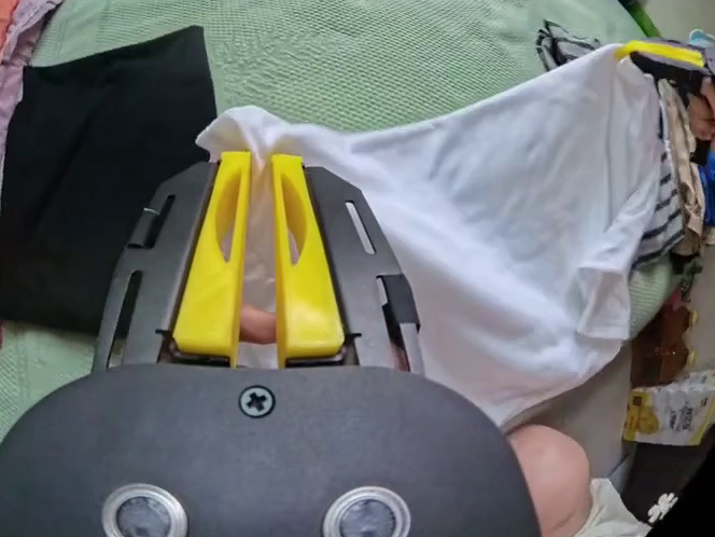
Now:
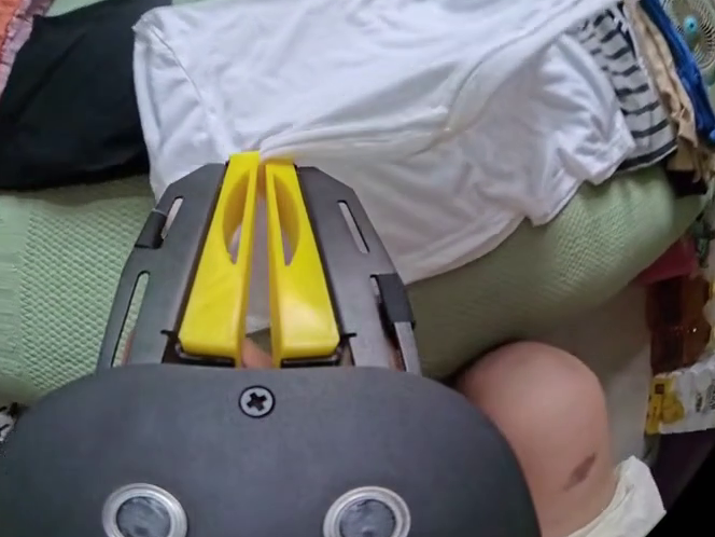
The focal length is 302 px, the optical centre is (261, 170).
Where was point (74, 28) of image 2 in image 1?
[83, 91]
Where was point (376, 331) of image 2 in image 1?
on the gripper
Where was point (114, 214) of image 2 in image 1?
hidden
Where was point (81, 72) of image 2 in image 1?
[106, 175]
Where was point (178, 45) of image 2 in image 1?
hidden
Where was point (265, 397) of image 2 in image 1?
on the gripper
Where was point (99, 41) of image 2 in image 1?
[121, 123]
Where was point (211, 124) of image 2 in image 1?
hidden
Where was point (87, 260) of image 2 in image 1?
hidden
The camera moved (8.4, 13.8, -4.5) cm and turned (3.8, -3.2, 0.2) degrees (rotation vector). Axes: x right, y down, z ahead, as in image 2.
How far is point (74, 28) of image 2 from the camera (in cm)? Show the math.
In image 1: (83, 91)
Lens distortion: too large to triangulate
Depth by eye ≈ 35.8 cm
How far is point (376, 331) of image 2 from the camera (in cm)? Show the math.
In image 1: it moves with the camera, so can't triangulate
Depth by eye ≈ 6.3 cm
